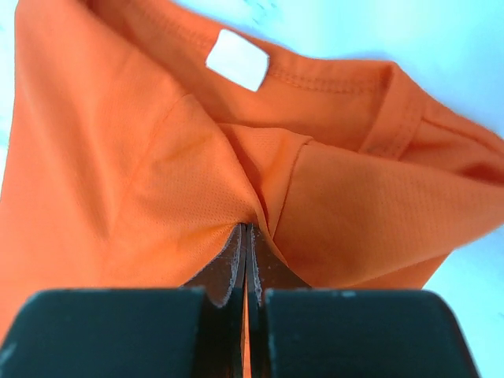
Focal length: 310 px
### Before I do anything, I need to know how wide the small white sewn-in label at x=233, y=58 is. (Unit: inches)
0.7 inches

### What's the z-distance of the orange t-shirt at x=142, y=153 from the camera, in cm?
14.3 centimeters

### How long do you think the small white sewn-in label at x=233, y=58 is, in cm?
2.6 centimeters

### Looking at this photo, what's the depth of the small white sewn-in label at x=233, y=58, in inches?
5.2 inches

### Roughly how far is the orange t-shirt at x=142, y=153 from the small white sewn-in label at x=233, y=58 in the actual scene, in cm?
6.0 centimeters

